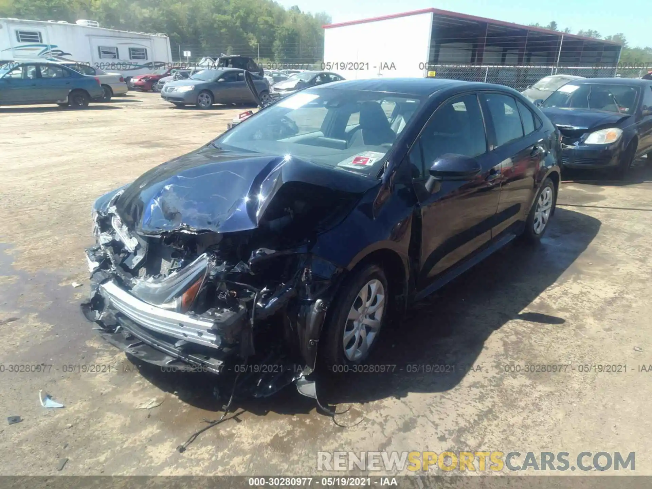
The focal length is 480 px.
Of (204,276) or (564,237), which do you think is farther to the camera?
(564,237)

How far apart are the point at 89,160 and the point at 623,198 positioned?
911cm

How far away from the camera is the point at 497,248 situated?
4.38 meters

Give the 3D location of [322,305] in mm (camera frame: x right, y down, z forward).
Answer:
(-19, 330, 2572)

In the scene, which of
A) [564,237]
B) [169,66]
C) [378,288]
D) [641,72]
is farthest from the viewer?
[169,66]

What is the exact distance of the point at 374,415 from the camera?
2.73 meters

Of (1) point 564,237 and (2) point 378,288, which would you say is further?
(1) point 564,237

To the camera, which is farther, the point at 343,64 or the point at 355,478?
the point at 343,64

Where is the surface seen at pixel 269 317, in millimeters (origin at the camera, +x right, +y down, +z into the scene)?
(-301, 390, 2559)

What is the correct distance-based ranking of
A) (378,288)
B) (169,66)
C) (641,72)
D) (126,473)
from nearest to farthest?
(126,473) → (378,288) → (641,72) → (169,66)

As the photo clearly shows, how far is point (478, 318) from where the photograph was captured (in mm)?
3797

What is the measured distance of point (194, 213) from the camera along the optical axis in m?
2.74

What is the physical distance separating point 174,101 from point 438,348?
17.9 m

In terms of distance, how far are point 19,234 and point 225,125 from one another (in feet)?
31.2

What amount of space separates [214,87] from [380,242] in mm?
17945

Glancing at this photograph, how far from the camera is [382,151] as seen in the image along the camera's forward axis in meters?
3.23

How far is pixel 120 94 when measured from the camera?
21906 mm

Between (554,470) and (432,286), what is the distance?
4.74 ft

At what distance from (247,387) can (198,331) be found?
461 millimetres

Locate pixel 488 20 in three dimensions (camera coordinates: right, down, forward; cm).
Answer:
(1051, -1443, 3084)

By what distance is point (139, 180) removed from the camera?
11.2 ft

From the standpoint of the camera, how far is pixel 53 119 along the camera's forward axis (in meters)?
14.6

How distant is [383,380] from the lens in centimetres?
304
